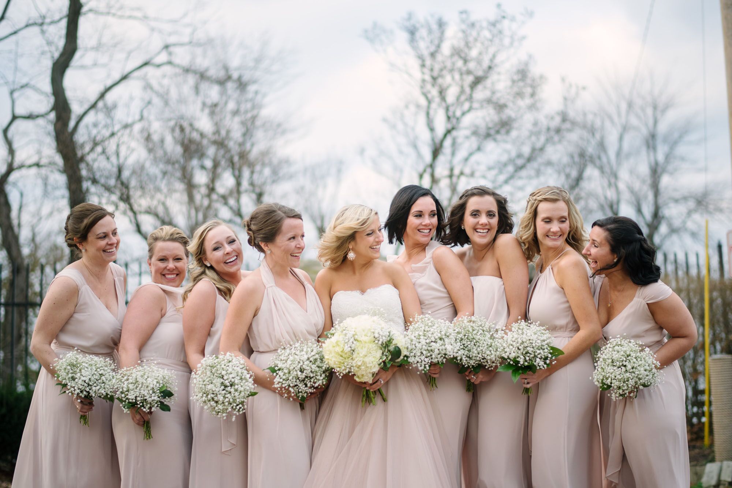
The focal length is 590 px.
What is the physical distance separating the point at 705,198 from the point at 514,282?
66.8ft

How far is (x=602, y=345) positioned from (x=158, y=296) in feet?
14.2

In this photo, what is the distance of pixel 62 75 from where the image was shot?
14.2 meters

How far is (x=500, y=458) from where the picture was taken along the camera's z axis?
536cm

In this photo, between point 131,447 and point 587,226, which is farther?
point 587,226

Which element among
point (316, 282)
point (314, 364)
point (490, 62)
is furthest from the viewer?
point (490, 62)

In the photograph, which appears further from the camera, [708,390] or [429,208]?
[708,390]

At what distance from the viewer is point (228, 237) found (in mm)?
5957

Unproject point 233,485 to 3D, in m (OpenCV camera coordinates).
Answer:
(-1.18, 2.16, 5.22)

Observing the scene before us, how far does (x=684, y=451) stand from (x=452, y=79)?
1364cm

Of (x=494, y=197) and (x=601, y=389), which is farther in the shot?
(x=494, y=197)

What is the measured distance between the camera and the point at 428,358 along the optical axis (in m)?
5.02

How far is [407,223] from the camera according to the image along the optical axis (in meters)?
6.01

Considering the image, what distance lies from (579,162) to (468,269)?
1546 cm

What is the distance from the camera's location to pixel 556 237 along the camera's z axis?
5.64 m

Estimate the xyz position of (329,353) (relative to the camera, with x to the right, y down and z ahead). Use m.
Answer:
(-0.31, 0.91, 4.88)

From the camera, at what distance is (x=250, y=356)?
5418mm

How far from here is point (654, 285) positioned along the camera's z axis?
5.32 meters

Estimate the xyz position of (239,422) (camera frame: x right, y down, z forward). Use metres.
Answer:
(-1.15, 1.63, 5.32)

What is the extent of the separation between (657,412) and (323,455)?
2965mm

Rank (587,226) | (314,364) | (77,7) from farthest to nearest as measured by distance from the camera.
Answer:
(587,226), (77,7), (314,364)

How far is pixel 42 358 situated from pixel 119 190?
965 centimetres

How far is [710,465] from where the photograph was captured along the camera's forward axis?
853cm
